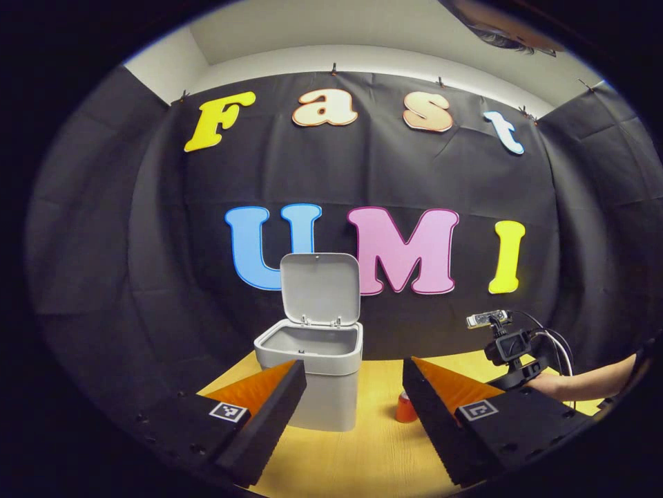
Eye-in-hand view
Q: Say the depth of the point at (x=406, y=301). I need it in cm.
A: Approximately 69.4 centimeters
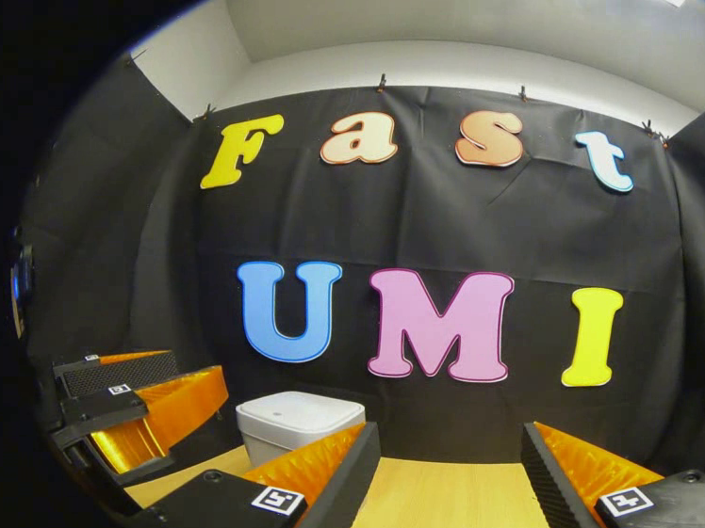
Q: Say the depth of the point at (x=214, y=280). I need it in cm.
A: Approximately 85.2 centimeters
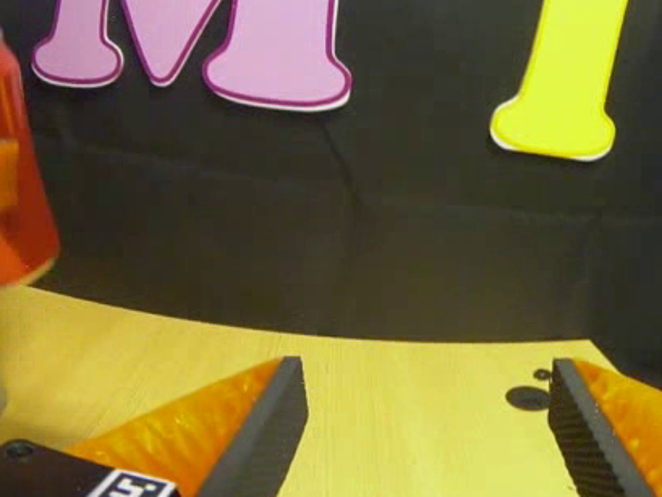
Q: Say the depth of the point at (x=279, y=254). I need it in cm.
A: Approximately 59.9 centimeters
